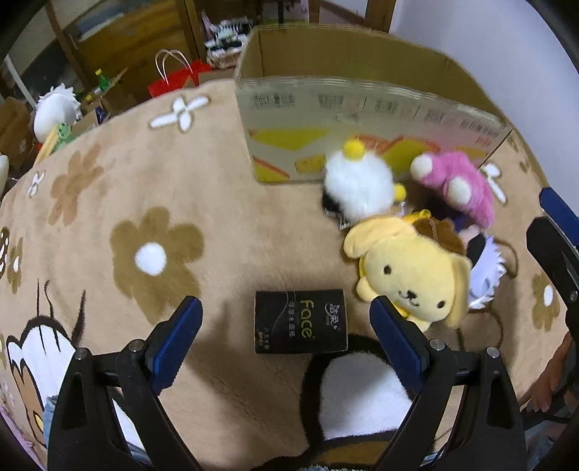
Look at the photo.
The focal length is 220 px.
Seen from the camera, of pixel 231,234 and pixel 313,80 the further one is pixel 231,234.
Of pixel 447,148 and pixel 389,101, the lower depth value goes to pixel 389,101.
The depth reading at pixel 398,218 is 14.7cm.
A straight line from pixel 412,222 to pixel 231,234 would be 14.8cm long.
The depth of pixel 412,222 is 14.3cm.
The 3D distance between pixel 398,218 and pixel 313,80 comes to 10.8cm.
